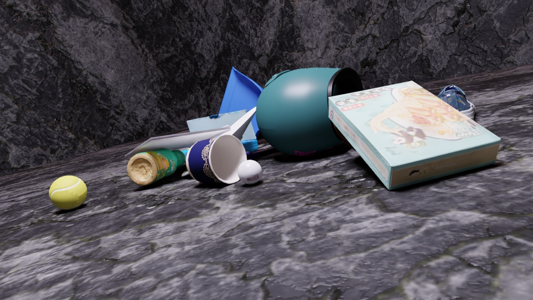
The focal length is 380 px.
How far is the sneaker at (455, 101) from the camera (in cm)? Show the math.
Opposite edges: (441, 89), (475, 112)
Physical size across the view ≈ 8.9 cm
Apparent size = sqrt((475 - 441)^2 + (112 - 89)^2) = 41 px
Depth = focal length * physical size / apparent size = 380 * 8.9 / 41 = 82.5 cm
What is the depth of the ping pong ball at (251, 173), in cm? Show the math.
Opposite edges: (249, 159), (249, 184)
Physical size across the view ≈ 4.1 cm
Apparent size = 184 - 159 = 25 px
Depth = focal length * physical size / apparent size = 380 * 4.1 / 25 = 62.3 cm
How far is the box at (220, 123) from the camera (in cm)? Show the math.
Opposite edges: (186, 123), (247, 112)
Physical size across the view ≈ 16.5 cm
Apparent size = sqrt((247 - 186)^2 + (123 - 112)^2) = 62 px
Depth = focal length * physical size / apparent size = 380 * 16.5 / 62 = 101.1 cm
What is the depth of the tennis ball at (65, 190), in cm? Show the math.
Opposite edges: (48, 192), (87, 192)
Physical size across the view ≈ 7.4 cm
Apparent size = 87 - 48 = 39 px
Depth = focal length * physical size / apparent size = 380 * 7.4 / 39 = 72.1 cm
